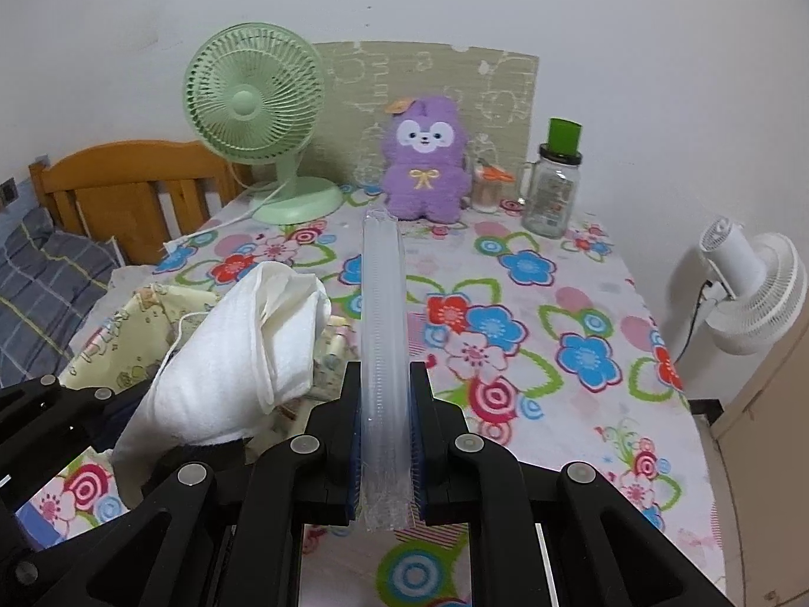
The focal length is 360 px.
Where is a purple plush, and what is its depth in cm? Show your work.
Position in the image: (427, 180)
Endpoints: (387, 159), (463, 159)
Apparent size = 463 − 387 = 76 px
True size ≈ 12.2 cm
Depth = focal length × true size ÷ apparent size = 360 × 12.2 ÷ 76 = 57.8 cm
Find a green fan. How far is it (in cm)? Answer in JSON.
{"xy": [254, 84], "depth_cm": 40.4}
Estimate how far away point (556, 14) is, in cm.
44.1
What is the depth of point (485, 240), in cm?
52.8
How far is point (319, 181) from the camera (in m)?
0.661
